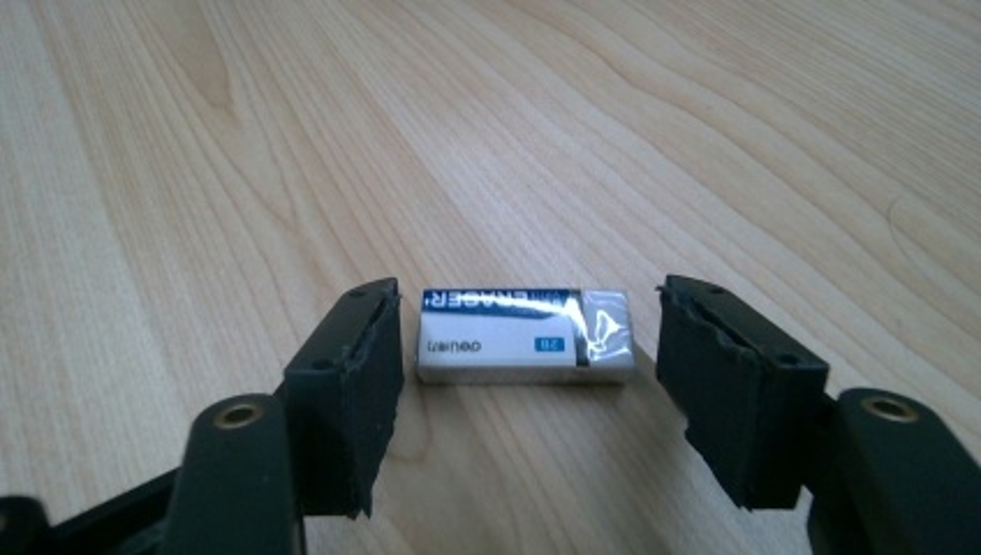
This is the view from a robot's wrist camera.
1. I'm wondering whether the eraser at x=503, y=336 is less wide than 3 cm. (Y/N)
Y.
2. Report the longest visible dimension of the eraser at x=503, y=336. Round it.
4 cm.
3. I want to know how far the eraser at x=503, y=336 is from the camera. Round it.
10 cm.
